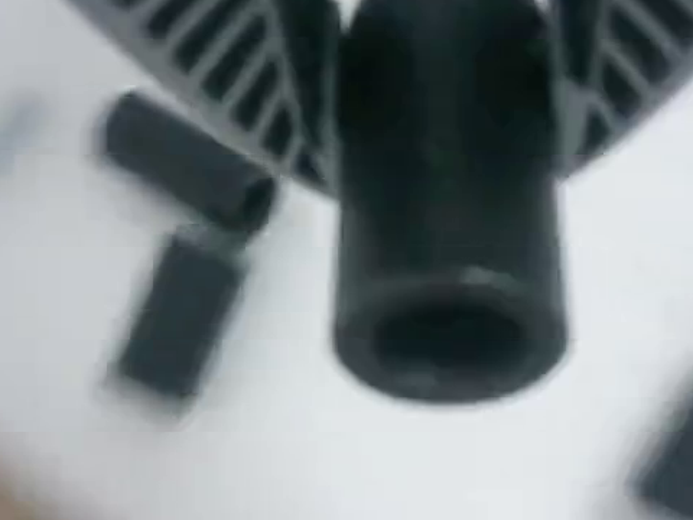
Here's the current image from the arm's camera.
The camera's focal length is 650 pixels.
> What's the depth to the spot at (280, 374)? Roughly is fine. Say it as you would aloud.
twenty-four centimetres
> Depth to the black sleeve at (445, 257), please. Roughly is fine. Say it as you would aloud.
ten centimetres
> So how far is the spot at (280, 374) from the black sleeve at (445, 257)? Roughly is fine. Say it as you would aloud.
fifteen centimetres
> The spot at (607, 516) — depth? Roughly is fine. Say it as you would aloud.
twenty-five centimetres
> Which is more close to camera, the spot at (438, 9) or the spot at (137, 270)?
the spot at (438, 9)
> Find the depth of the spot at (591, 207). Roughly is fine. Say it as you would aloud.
twenty-three centimetres
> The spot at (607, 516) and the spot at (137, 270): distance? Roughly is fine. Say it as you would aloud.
twenty centimetres
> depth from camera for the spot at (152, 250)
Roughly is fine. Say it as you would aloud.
twenty-four centimetres
